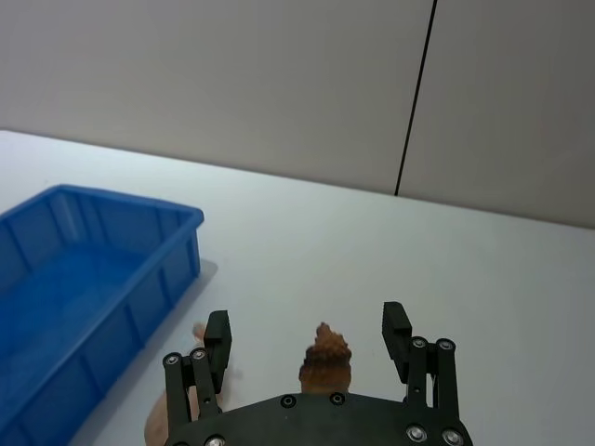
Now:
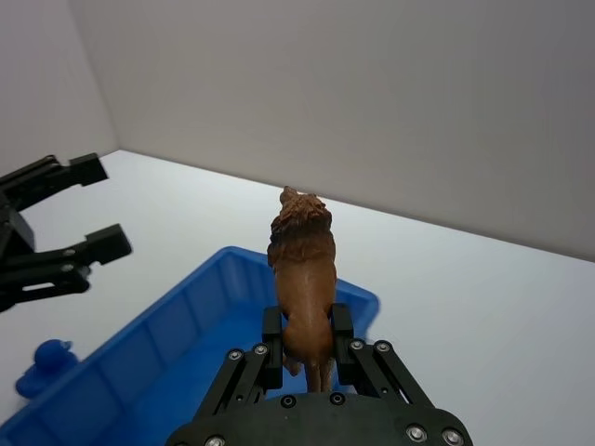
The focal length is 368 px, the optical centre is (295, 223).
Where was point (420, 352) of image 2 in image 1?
[246, 264]
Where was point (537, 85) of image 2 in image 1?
[329, 50]
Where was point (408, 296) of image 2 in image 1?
[241, 227]
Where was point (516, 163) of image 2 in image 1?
[323, 116]
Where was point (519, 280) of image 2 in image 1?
[329, 209]
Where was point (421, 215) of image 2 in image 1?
[258, 168]
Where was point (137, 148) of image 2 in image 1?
out of view
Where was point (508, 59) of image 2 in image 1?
[306, 28]
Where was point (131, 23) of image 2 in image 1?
out of view
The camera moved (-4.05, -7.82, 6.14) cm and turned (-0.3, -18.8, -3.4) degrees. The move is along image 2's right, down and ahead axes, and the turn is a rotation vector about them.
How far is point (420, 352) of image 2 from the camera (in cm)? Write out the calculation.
Same point in image 1: (246, 264)
Lens distortion: small
Corrected for the turn = (246, 264) rotated by (0.3, 18.8, 3.4) degrees = (366, 263)
Parallax in y = 263 - 352 = -89 px
Pixels from centre = 263 - 223 = 40 px
Depth = (focal length * move down - pixels from centre * move ahead) / parallax = (368 * (-7.82) - 40 * 6.14) / (-89) = (-2877.76 - 245.6) / (-89) = -3123.36 / (-89) = 35.1 cm
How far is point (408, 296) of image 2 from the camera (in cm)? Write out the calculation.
Same point in image 1: (241, 227)
Lens distortion: small
Corrected for the turn = (241, 227) rotated by (0.3, 18.8, 3.4) degrees = (363, 225)
Parallax in y = 225 - 296 = -71 px
Pixels from centre = 225 - 223 = 2 px
Depth = (focal length * move down - pixels from centre * move ahead) / parallax = (368 * (-7.82) - 2 * 6.14) / (-71) = (-2877.76 - 12.28) / (-71) = -2890.04 / (-71) = 40.7 cm
